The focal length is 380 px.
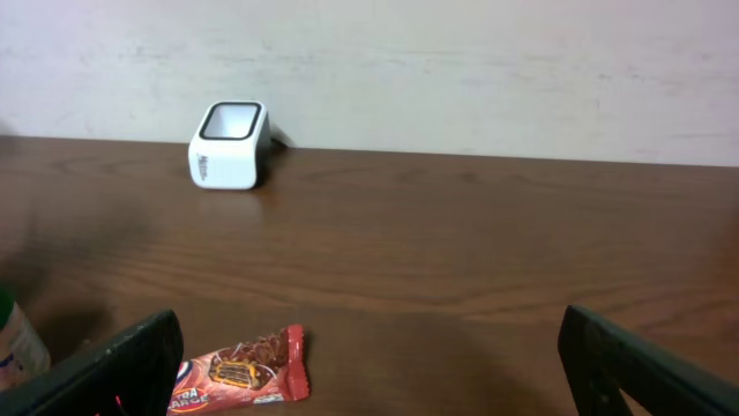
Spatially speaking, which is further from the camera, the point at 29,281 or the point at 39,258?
the point at 39,258

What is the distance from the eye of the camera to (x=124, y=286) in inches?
13.53

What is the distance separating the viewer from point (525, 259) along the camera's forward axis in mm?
376

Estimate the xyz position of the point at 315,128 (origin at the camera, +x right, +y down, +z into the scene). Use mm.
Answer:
(-80, -125, 601)

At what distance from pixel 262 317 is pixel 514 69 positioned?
461mm

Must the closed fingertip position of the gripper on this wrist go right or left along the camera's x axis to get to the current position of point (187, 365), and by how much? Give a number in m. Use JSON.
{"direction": "left", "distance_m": 0.115}

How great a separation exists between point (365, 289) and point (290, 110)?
358 millimetres

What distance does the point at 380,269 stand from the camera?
36.4 cm

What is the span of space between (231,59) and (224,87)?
0.04 metres

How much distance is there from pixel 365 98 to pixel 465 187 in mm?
203

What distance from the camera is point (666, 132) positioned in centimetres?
54.4

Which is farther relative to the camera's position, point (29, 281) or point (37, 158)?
point (37, 158)

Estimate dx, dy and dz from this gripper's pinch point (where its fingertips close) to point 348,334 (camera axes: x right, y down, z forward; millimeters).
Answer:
(-14, 66, 203)

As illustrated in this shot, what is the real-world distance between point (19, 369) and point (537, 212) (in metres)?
0.49

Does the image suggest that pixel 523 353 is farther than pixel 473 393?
Yes

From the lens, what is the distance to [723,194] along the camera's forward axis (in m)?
0.49

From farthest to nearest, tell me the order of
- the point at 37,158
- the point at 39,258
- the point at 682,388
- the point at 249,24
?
the point at 37,158, the point at 249,24, the point at 39,258, the point at 682,388

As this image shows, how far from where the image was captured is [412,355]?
0.924ft

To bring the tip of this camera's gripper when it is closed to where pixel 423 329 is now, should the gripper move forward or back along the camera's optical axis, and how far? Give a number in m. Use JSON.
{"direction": "forward", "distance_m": 0.207}

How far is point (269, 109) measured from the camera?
1.946 feet

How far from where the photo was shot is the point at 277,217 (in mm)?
440

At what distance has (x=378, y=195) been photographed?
0.48 meters

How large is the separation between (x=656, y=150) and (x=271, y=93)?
59.0 cm

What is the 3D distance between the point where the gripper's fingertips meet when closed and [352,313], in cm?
22.8

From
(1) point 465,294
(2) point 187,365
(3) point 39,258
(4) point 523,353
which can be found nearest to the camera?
(2) point 187,365

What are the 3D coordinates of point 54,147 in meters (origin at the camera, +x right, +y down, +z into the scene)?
(-0.517, -0.099, 0.617)

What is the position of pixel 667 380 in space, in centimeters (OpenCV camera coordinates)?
(5.1, 2.9, 6.2)
